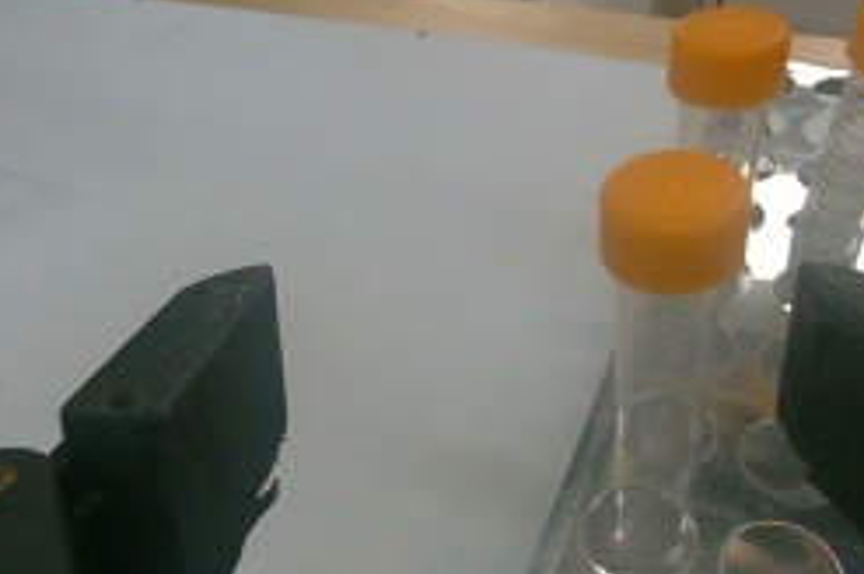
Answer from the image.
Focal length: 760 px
Would cropping away the left half of this picture keep the orange-capped tube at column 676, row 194 in view?
[a] yes
[b] no
-> a
Suppose the orange-capped tube gets nudged to the left in the picture; would it end up more centred?
[a] yes
[b] no
-> a
Discarding the one that sits higher in the picture, which of the orange-capped tube or the orange screw cap at column 729, row 43 is kept?
[a] the orange-capped tube
[b] the orange screw cap
-> a
If this photo were mirrored left to right, would the orange screw cap at column 729, row 43 end up on the right half?
[a] yes
[b] no
-> b
Rotating the image by a half turn, which half holds the orange screw cap at column 729, row 43, right or left?
[a] right
[b] left
-> b
